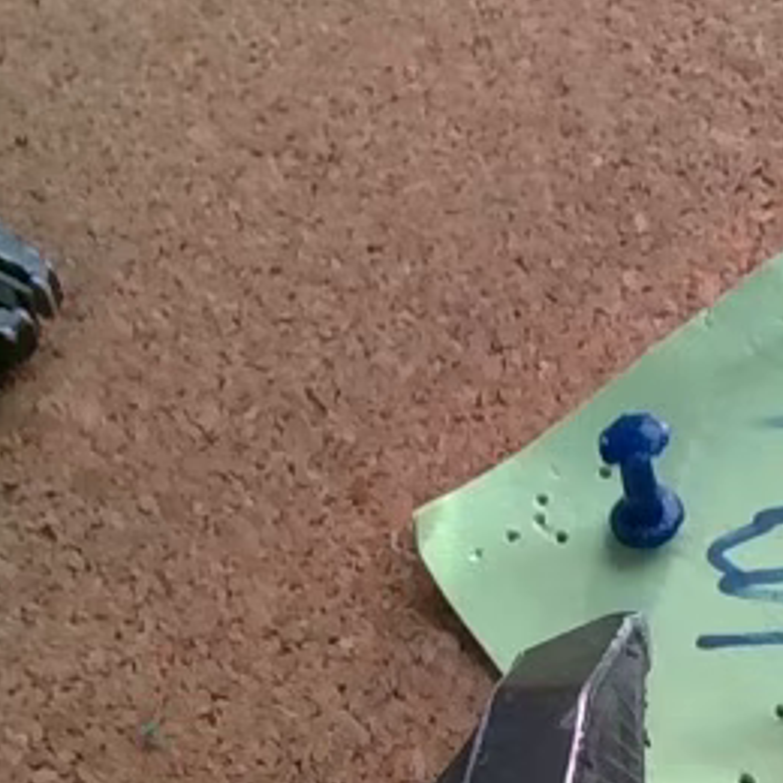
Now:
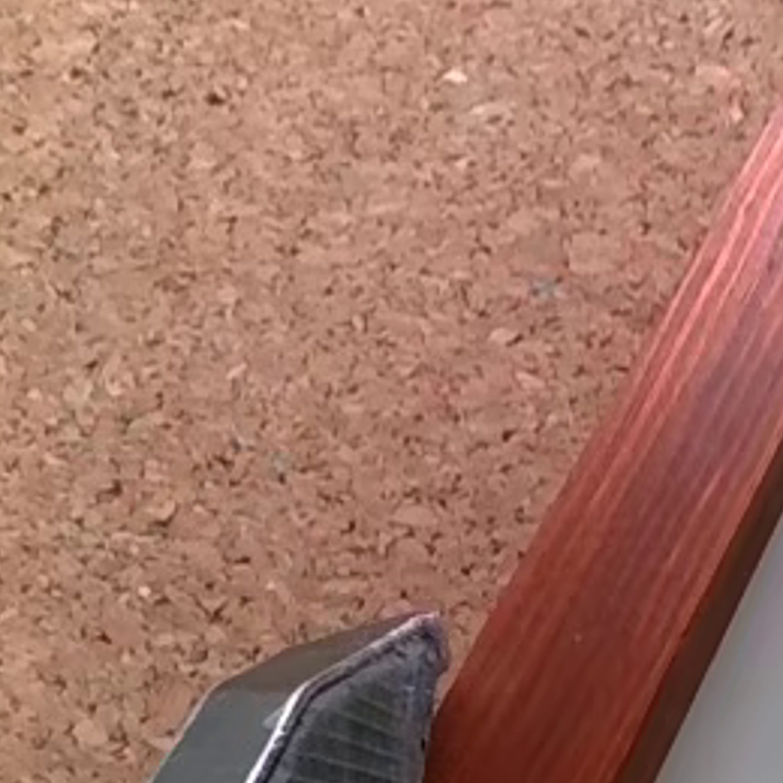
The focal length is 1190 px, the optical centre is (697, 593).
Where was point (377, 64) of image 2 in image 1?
out of view
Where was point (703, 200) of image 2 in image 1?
out of view
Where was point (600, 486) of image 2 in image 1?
out of view
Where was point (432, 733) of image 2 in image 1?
on the gripper
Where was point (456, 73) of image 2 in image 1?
out of view
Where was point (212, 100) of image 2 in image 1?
out of view
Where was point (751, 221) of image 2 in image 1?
out of view
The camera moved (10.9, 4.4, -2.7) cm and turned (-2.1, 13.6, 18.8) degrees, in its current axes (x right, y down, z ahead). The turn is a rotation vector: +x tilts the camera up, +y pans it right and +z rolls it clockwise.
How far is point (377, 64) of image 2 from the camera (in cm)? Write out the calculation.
In image 1: out of view, so can't triangulate
Depth ≈ 14.7 cm
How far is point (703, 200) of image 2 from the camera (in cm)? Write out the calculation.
In image 1: out of view, so can't triangulate
Depth ≈ 13.6 cm
